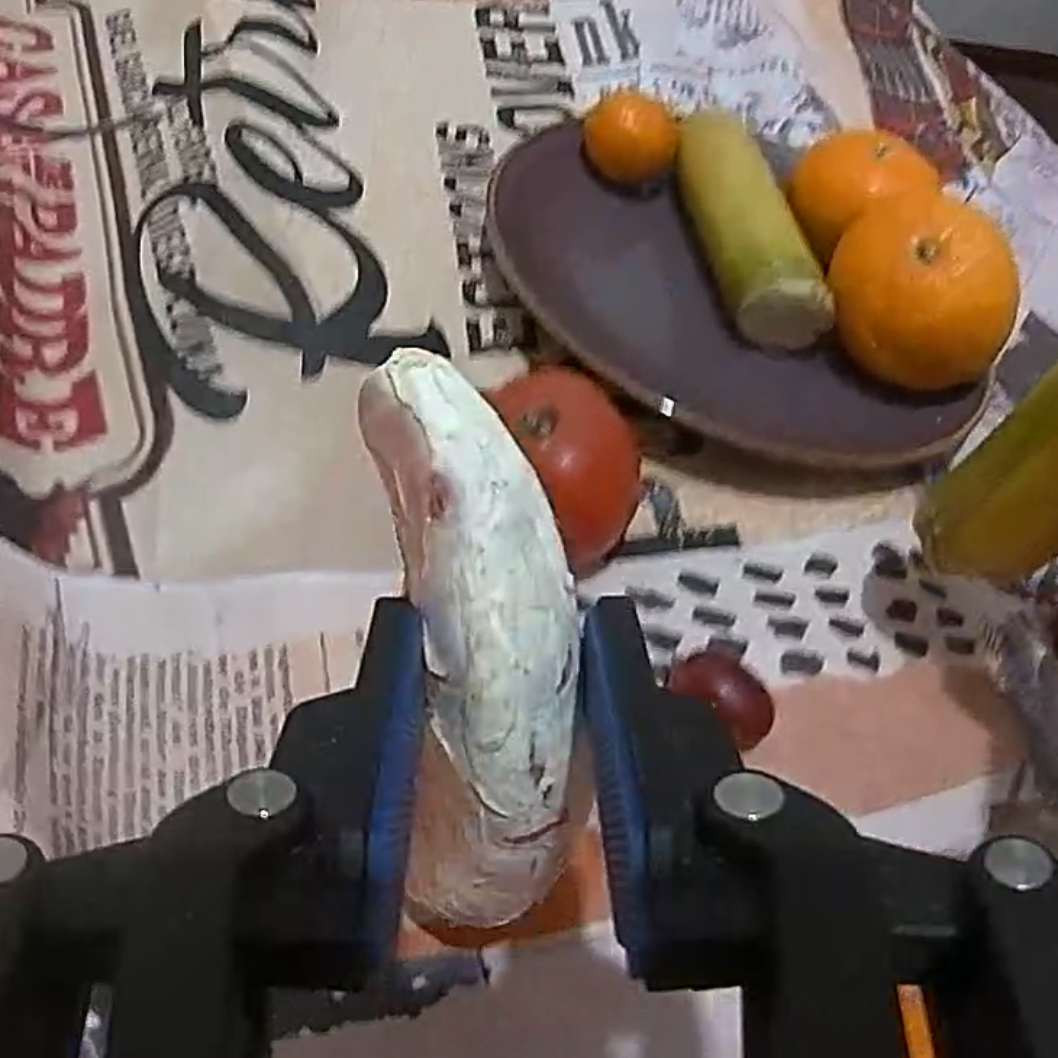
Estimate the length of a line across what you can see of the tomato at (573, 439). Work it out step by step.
Real span ~ 4.7 cm
Edge pixels: (537, 367), (622, 536)
Span in pixels = sqrt((622 - 537)**2 + (536 - 367)**2) = 189 px
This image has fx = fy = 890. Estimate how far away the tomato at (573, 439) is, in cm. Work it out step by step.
Depth = focal length * real span / span in pixels = 890 * 4.7 / 189 = 22.1 cm
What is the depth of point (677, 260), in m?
0.316
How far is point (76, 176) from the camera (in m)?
0.317
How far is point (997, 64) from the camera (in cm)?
180.5
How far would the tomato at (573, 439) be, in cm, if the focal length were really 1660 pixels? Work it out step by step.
Depth = focal length * real span / span in pixels = 1660 * 4.7 / 189 = 41.3 cm
